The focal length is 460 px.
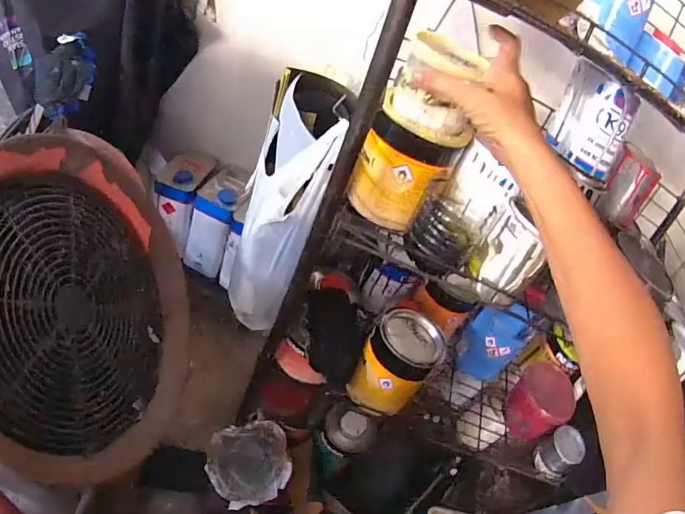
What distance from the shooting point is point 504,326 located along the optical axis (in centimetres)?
70.8

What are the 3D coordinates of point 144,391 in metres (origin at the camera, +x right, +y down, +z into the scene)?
(-0.293, 0.201, 0.618)

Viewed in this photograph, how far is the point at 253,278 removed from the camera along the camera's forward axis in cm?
58.3

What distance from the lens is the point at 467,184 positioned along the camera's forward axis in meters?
0.505

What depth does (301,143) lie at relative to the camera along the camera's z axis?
0.536 meters

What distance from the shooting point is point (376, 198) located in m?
0.509

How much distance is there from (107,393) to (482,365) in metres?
0.616

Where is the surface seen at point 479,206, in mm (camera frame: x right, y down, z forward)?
(157, -59, 504)

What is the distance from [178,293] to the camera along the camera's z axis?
730 millimetres

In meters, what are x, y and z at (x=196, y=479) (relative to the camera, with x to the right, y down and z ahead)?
(-0.276, 0.442, 0.795)

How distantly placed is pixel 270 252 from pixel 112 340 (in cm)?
27.0

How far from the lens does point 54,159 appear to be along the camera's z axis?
0.520 meters

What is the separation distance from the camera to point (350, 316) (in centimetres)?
73.1

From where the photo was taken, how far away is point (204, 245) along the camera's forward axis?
3.591 feet
